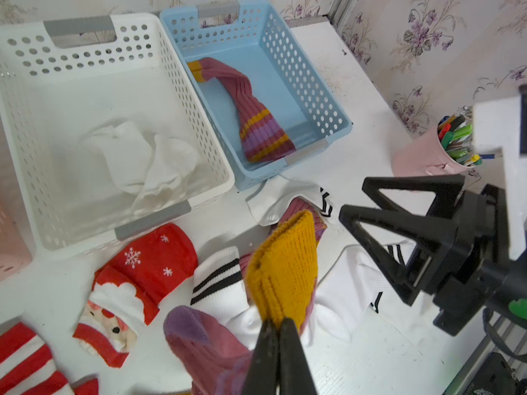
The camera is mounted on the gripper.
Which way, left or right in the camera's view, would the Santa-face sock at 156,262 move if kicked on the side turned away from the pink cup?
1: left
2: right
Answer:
2: right
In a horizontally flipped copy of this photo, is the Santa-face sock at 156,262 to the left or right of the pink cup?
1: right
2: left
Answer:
1: right
